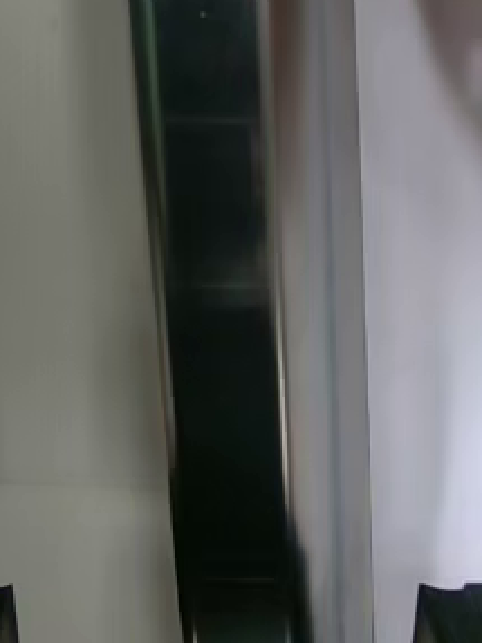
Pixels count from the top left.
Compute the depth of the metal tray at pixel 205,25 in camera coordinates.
6.8 centimeters.
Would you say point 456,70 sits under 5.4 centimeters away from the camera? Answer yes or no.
No.
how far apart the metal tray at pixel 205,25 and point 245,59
0.4 centimeters.
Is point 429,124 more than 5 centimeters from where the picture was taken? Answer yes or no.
Yes.
